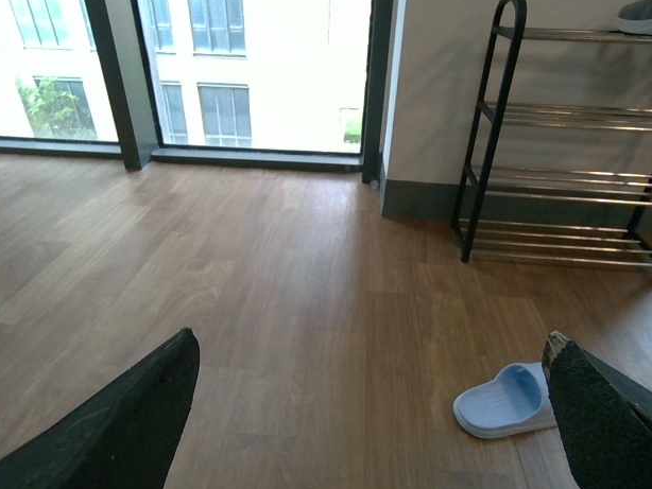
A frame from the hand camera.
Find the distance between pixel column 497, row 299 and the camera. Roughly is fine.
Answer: 36 inches
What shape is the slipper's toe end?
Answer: The slipper's toe end is rounded.
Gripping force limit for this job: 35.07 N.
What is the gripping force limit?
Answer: The gripping force limit is 35.07 N.
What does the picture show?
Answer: A room with a wooden-look floor, big windows, a metal rack and a pale slipper on the floor, seen between two dark gripper fingers.
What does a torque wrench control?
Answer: How tightly a fastener is turned.
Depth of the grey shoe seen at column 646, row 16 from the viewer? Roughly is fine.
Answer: 33 inches
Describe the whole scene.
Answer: A mostly empty room has a brown wood-look floor and large dark-framed windows facing a pale building. A black-framed rack with metal shelves stands against the wall on the right, with a shoe on its top shelf. A light-coloured slipper lies on the floor near the right one of two dark gripper fingers.
